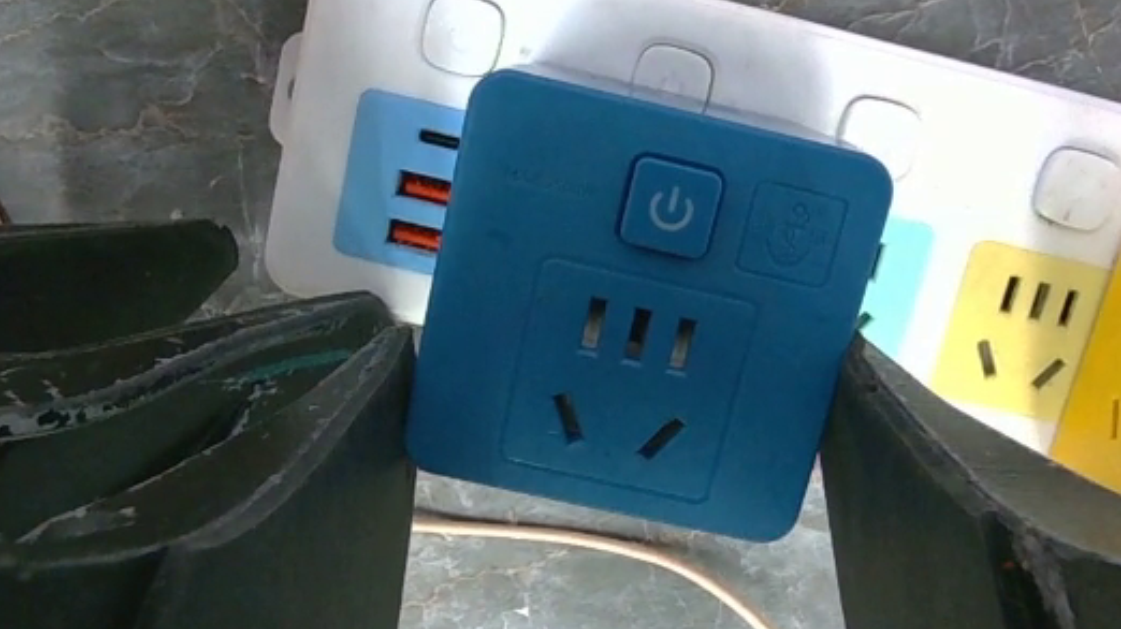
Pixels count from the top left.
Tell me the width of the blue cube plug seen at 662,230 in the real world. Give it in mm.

57 millimeters.

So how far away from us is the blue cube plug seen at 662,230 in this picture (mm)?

125 millimeters.

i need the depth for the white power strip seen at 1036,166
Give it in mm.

183 millimeters.

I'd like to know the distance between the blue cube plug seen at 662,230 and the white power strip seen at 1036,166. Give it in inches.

3.8 inches.

